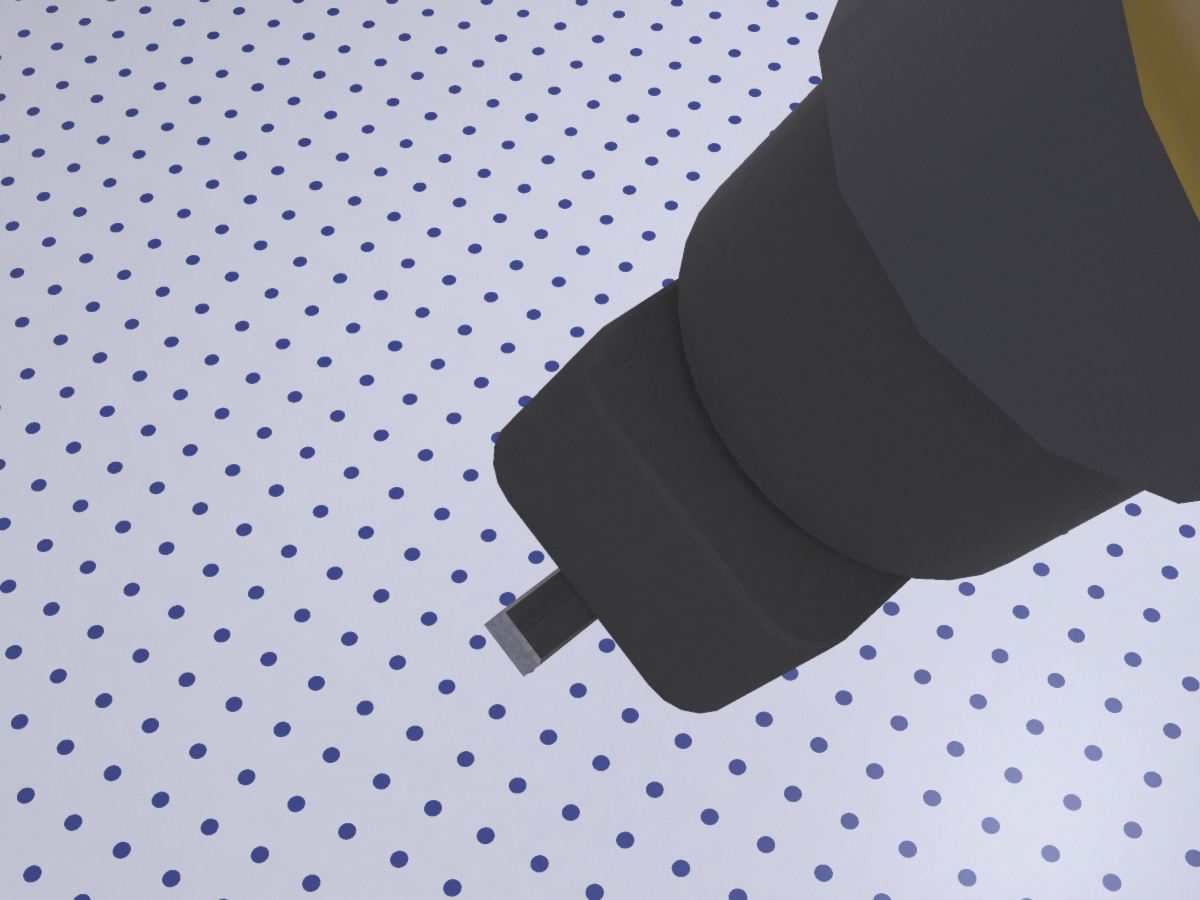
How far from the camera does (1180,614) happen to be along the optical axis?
168.1 centimetres

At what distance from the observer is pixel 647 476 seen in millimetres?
205

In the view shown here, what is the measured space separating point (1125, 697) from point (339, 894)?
0.759 metres

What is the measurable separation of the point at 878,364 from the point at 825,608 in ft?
0.123

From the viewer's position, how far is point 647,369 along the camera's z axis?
21.1 centimetres

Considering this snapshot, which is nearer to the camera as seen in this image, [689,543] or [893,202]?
[893,202]

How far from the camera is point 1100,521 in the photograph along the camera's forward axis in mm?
1751

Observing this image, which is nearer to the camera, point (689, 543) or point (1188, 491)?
point (1188, 491)

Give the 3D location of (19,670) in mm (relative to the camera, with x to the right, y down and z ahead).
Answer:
(-570, 217, 1675)

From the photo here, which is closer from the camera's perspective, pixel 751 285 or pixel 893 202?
pixel 893 202

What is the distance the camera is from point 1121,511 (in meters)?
1.758

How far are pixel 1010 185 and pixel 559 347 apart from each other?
1761 mm

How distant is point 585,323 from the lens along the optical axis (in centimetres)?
193.3

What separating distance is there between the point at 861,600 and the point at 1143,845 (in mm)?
1441

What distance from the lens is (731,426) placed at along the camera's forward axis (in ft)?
0.676

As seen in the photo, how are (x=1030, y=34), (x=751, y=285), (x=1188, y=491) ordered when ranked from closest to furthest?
1. (x=1030, y=34)
2. (x=1188, y=491)
3. (x=751, y=285)

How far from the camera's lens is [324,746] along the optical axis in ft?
5.303

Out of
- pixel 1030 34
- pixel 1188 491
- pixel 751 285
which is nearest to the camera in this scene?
pixel 1030 34

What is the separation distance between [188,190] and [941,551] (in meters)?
1.980

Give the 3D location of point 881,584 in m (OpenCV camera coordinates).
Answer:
(0.035, 0.017, 0.214)

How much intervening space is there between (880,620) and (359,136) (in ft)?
3.020

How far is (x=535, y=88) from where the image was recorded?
2179 mm

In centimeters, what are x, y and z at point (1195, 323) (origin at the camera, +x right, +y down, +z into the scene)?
(5.3, -1.1, 15.1)
